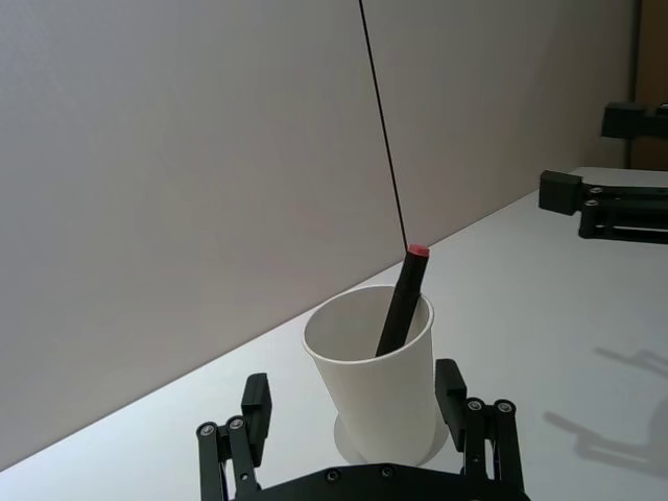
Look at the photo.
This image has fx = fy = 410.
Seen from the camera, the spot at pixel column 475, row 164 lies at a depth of 62.2 cm.
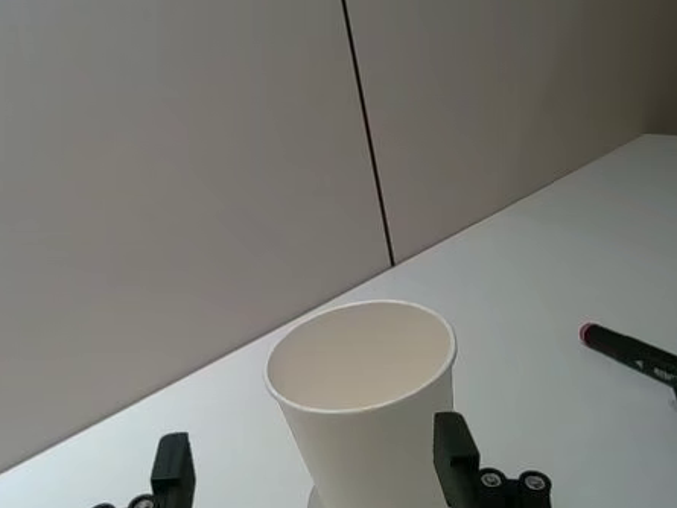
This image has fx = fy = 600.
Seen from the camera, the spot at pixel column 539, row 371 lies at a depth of 41.8 cm.
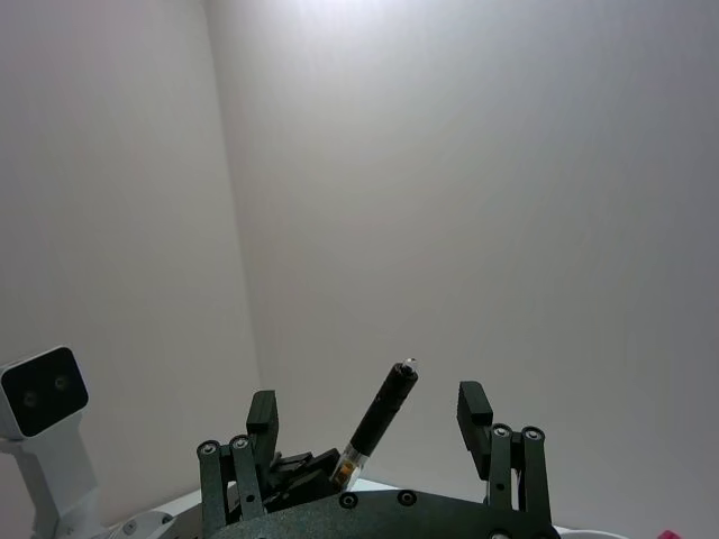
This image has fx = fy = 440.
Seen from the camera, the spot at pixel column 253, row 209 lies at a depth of 87.2 cm.
